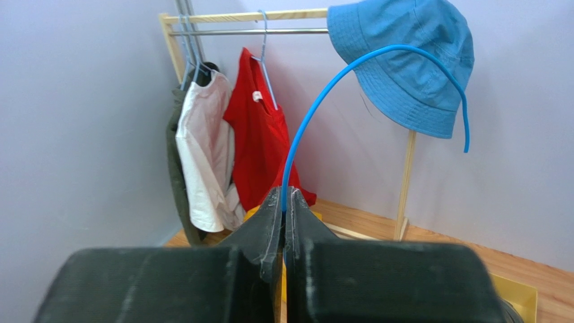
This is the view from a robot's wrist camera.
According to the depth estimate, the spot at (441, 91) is 46 centimetres from the camera.
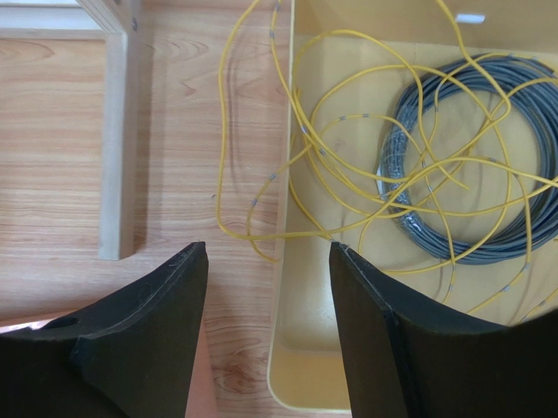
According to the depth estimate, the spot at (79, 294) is 22 centimetres from the camera.
